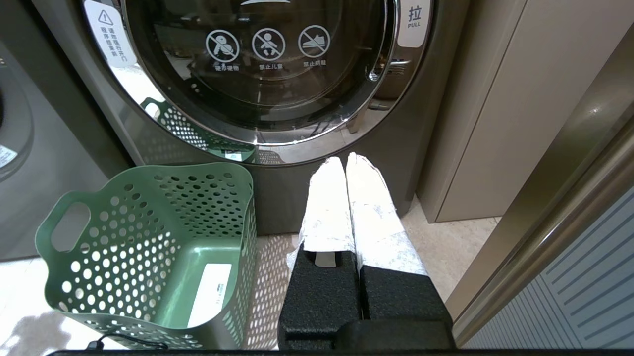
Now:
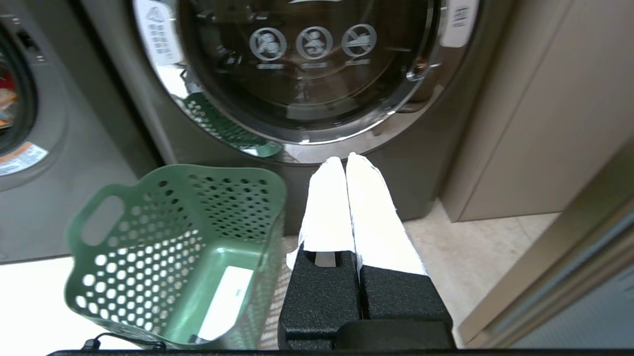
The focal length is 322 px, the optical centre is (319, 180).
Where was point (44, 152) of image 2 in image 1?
[13, 153]
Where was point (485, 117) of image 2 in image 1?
[454, 117]
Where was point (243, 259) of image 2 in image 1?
[220, 255]
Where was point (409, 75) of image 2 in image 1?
[371, 75]
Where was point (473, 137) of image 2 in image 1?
[444, 137]
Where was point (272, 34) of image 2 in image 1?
[225, 36]
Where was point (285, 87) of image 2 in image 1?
[246, 88]
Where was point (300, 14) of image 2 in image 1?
[253, 16]
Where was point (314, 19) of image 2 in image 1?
[266, 20]
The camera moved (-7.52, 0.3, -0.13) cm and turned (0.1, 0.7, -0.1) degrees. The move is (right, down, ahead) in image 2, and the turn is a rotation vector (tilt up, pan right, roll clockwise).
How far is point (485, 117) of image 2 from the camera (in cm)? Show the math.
In image 1: (454, 117)
Lens distortion: small
Corrected for the turn = (454, 117) rotated by (-0.1, -0.7, 0.1) degrees = (449, 118)
Shift in x = 449 - 485 = -36 px
Pixels from centre = 449 - 319 = 130 px
Depth = (focal length * move right - pixels from centre * move ahead) / shift = (322 * (-7.52) - 130 * (-0.13)) / (-36) = (-2421.44 - (-16.9)) / (-36) = -2404.54 / (-36) = 66.8 cm
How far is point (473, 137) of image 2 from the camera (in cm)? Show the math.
In image 1: (444, 137)
Lens distortion: small
Corrected for the turn = (444, 137) rotated by (-0.1, -0.7, 0.1) degrees = (440, 138)
Shift in x = 440 - 473 = -33 px
Pixels from centre = 440 - 319 = 121 px
Depth = (focal length * move right - pixels from centre * move ahead) / shift = (322 * (-7.52) - 121 * (-0.13)) / (-33) = (-2421.44 - (-15.73)) / (-33) = -2405.71 / (-33) = 72.9 cm
